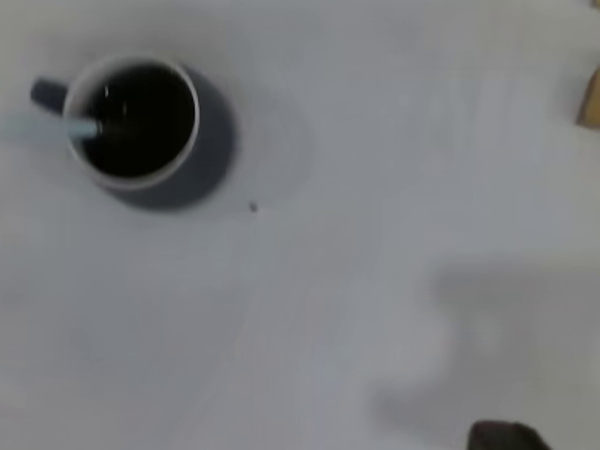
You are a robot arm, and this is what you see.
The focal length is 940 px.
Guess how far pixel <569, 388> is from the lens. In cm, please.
57.2 centimetres.

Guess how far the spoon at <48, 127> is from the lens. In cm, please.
61.9 centimetres.

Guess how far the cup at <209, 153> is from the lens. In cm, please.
57.7 centimetres.

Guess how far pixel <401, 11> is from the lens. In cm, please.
60.4 centimetres.

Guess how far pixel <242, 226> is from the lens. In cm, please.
60.0 centimetres.

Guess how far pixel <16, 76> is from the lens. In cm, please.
62.5 centimetres.

